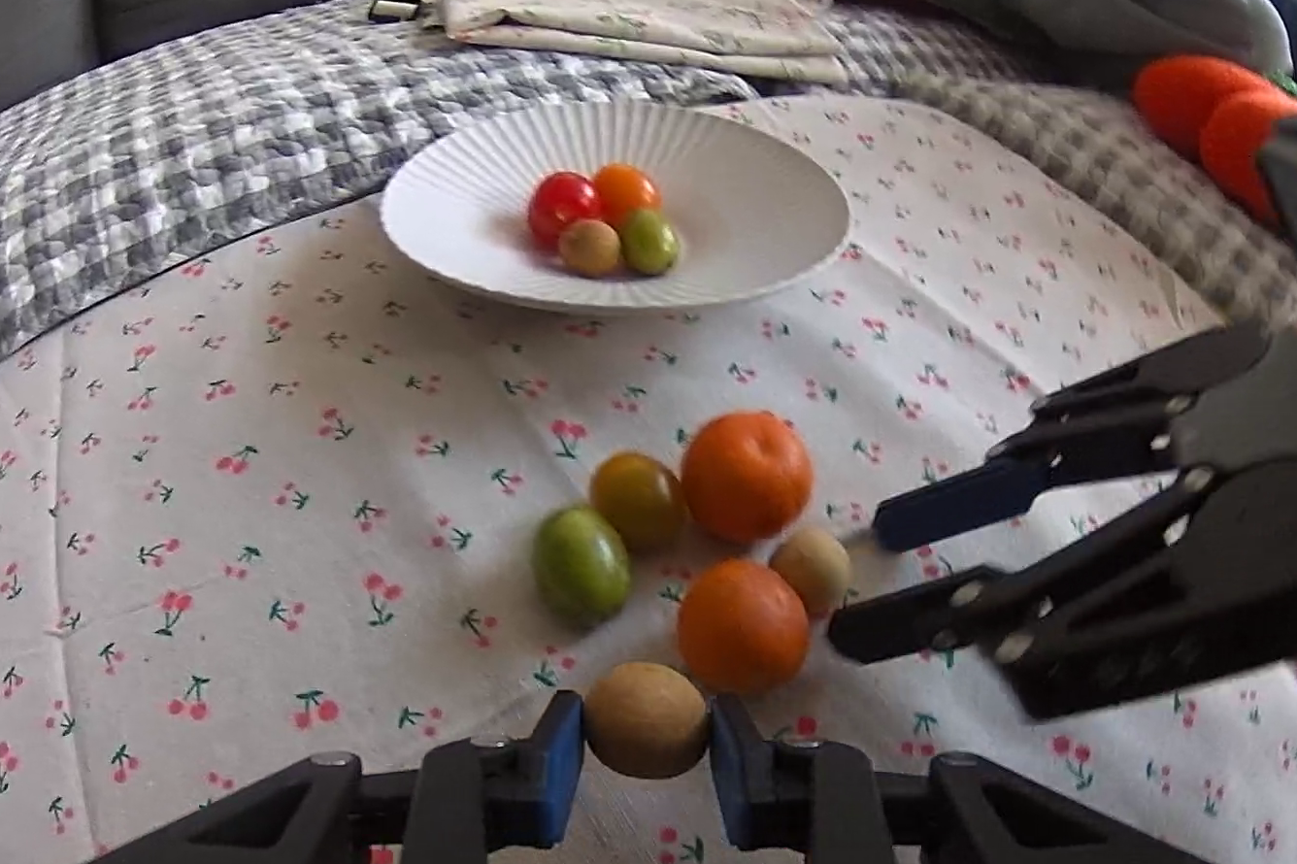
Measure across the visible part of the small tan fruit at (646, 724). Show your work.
True size ≈ 2.4 cm
Edges: (646, 662), (646, 779)
Apparent size = 779 − 662 = 117 px
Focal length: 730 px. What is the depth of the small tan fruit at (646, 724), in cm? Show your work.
Distance = focal length × true size / apparent size = 730 × 2.4 / 117 = 15.0 cm
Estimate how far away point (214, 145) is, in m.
0.312
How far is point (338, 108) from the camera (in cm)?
34.5
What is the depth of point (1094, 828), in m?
0.068
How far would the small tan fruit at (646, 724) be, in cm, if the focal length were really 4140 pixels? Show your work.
Distance = focal length × true size / apparent size = 4140 × 2.4 / 117 = 84.9 cm
